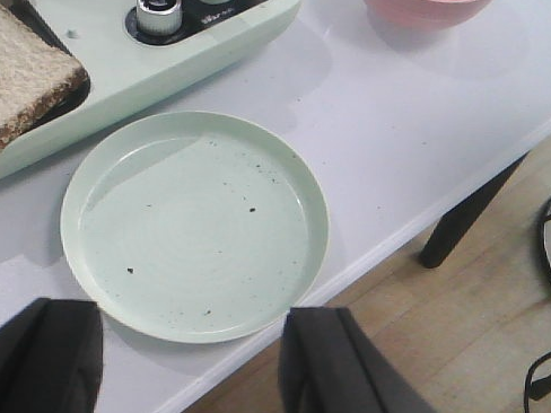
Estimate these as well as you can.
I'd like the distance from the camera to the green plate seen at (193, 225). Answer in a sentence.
The distance between the lens and the green plate seen at (193, 225) is 39.6 cm.

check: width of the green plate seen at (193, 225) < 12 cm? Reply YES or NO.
NO

